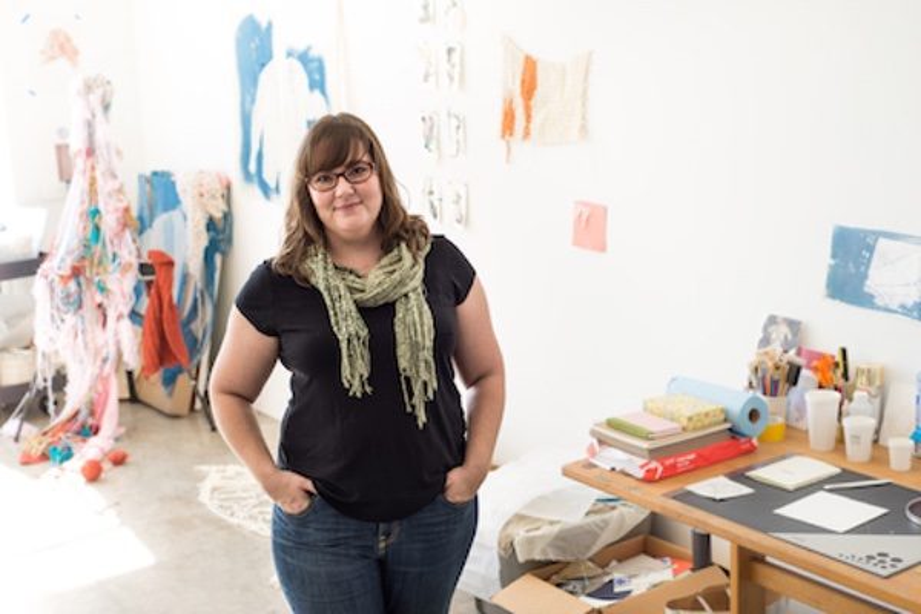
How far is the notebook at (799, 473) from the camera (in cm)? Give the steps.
Opposite edges: (745, 475), (840, 469)
True size ~ 19.5 cm
Apparent size = sqrt((840 - 745)**2 + (475 - 469)**2) = 95 px
Focal length ~ 1110 px
Distance from the camera = focal length * true size / apparent size = 1110 * 19.5 / 95 = 227.8 cm
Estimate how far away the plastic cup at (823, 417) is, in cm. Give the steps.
Opposite edges: (822, 389), (822, 452)
True size ~ 13.7 cm
Apparent size = 452 - 389 = 63 px
Distance from the camera = focal length * true size / apparent size = 1110 * 13.7 / 63 = 241.4 cm
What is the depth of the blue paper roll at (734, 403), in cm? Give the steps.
Opposite edges: (665, 392), (768, 418)
True size ~ 23.1 cm
Apparent size = sqrt((768 - 665)**2 + (418 - 392)**2) = 106 px
Distance from the camera = focal length * true size / apparent size = 1110 * 23.1 / 106 = 241.9 cm
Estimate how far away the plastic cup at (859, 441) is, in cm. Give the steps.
Opposite edges: (859, 415), (859, 462)
True size ~ 10.1 cm
Apparent size = 462 - 415 = 47 px
Distance from the camera = focal length * true size / apparent size = 1110 * 10.1 / 47 = 238.5 cm
